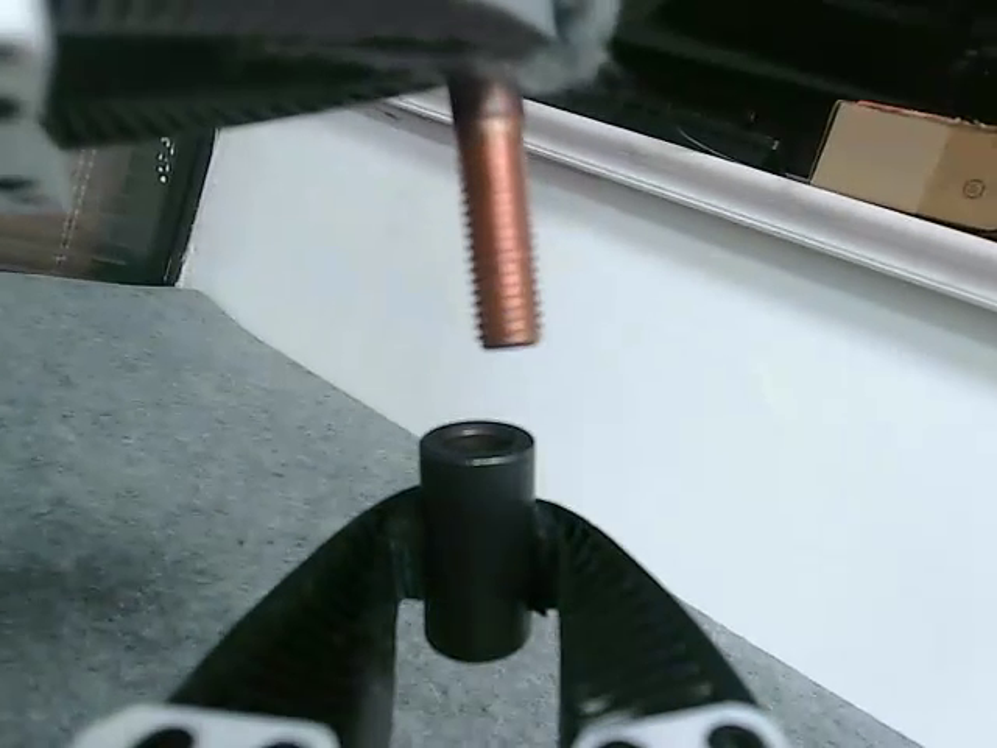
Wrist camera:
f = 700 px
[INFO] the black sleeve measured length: 1.6 inches.
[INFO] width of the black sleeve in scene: 0.8 inches.
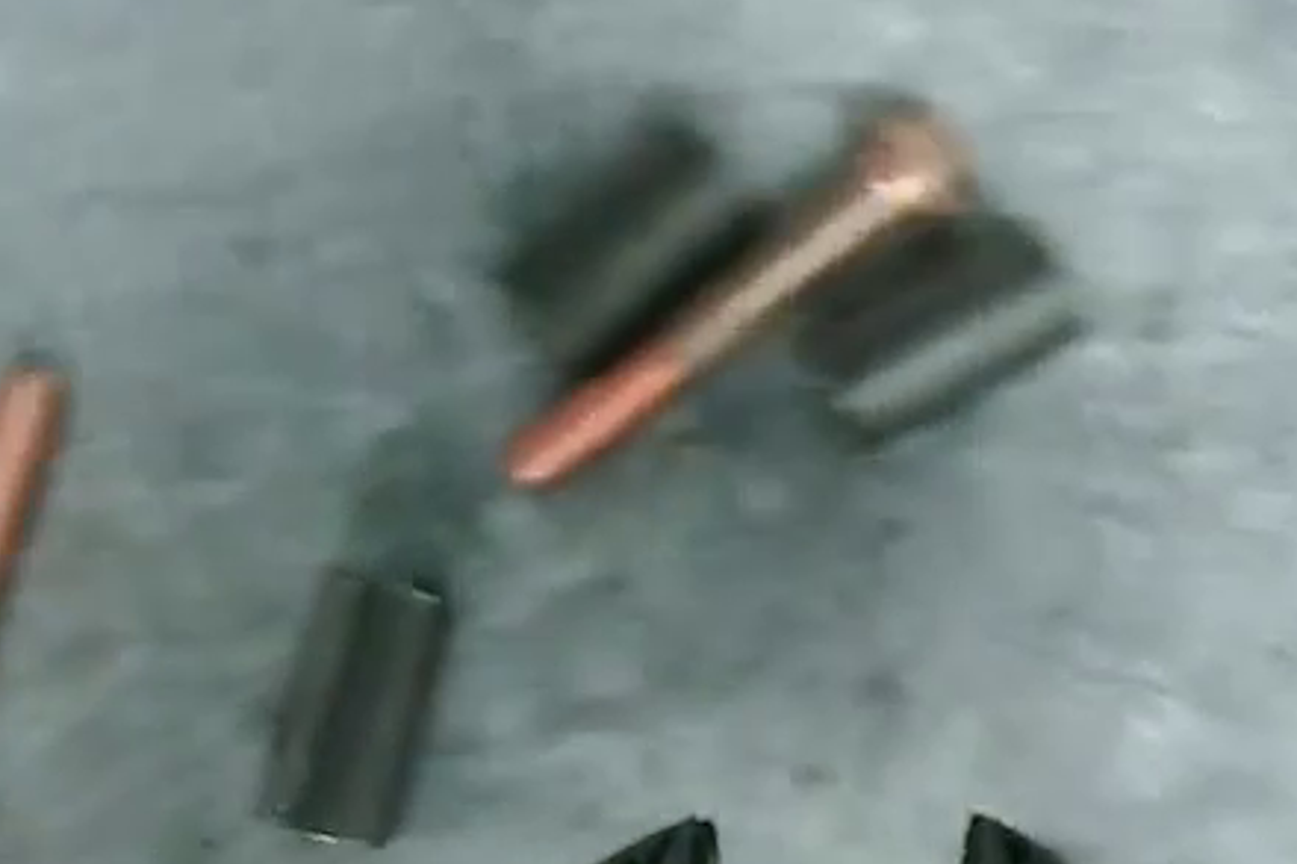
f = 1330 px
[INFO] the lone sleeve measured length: 1.4 inches.
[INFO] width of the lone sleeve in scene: 0.7 inches.
